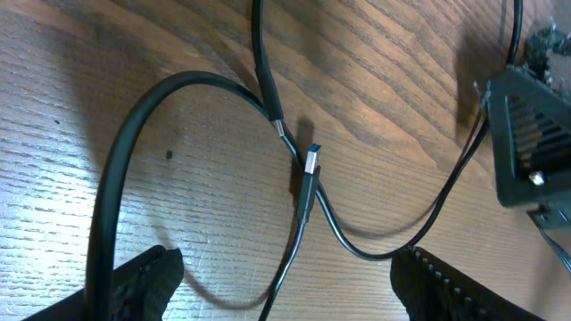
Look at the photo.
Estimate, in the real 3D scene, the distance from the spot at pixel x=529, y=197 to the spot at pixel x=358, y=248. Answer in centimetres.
10.6

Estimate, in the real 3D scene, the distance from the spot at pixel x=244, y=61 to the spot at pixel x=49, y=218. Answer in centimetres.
10.8

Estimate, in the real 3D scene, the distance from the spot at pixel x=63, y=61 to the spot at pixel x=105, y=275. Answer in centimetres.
8.9

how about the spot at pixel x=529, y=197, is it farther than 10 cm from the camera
yes

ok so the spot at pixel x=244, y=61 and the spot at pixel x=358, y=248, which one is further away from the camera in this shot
spot at pixel x=358, y=248

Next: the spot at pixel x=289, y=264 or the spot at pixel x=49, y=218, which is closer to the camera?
spot at pixel x=49, y=218

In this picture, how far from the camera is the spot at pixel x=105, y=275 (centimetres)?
6.2

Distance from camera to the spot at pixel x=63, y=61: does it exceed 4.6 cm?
yes

